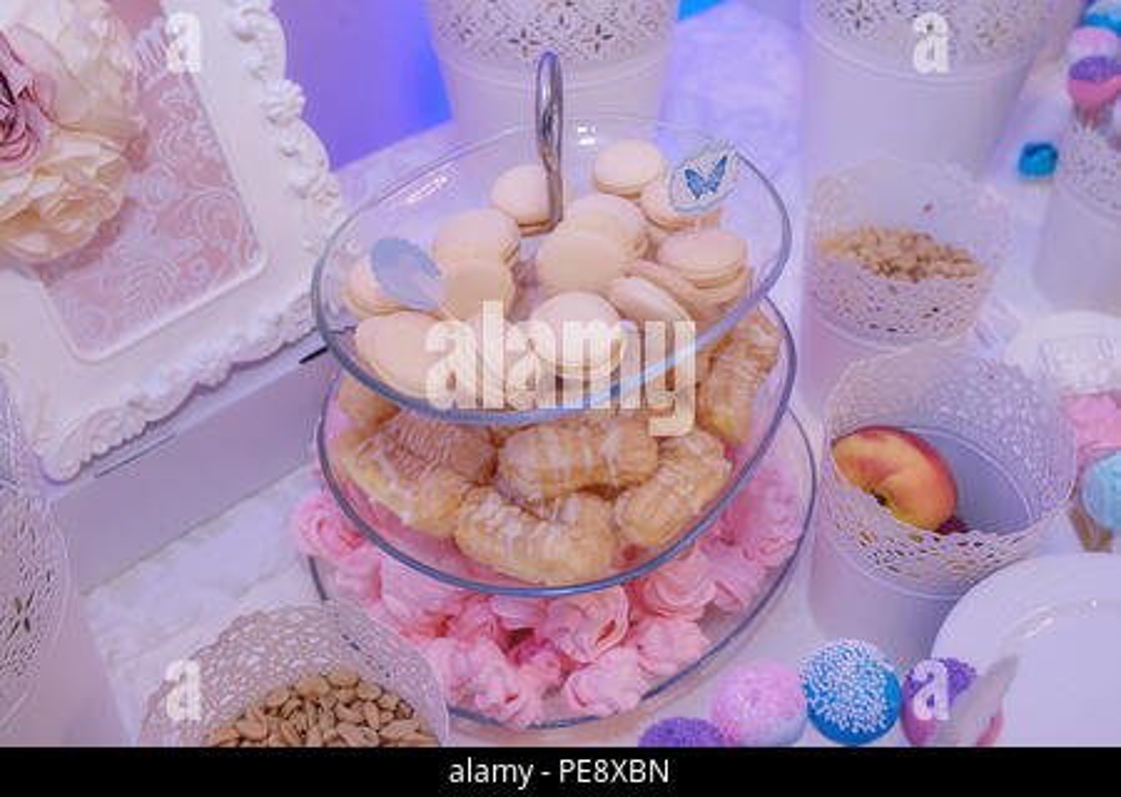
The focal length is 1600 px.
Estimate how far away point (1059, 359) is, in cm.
76.7
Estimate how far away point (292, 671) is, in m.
0.660
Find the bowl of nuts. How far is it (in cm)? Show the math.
Position in the image: (302, 686)
Edges: (150, 698), (437, 681)
Apparent span = √((437 - 150)² + (698 - 681)²) = 288 px
Physical span ≈ 11.6 cm
Depth = focal length × physical span / apparent span = 1600 × 11.6 / 288 = 64.4 cm
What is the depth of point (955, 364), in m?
0.702
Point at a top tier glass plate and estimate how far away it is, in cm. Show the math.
Position in the image: (472, 188)
Edges: (317, 272), (785, 212)
Apparent span = √((785 - 317)² + (272 - 212)²) = 472 px
Physical span ≈ 21.3 cm
Depth = focal length × physical span / apparent span = 1600 × 21.3 / 472 = 72.2 cm
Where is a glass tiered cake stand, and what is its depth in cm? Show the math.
Position in the image: (746, 457)
Edges: (402, 183), (766, 601)
Apparent span = √((766 - 402)² + (601 - 183)²) = 554 px
Physical span ≈ 24.4 cm
Depth = focal length × physical span / apparent span = 1600 × 24.4 / 554 = 70.5 cm
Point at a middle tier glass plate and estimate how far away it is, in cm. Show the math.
Position in the image: (621, 574)
Edges: (377, 544), (766, 449)
Apparent span = √((766 - 377)² + (544 - 449)²) = 400 px
Physical span ≈ 17.1 cm
Depth = focal length × physical span / apparent span = 1600 × 17.1 / 400 = 68.4 cm
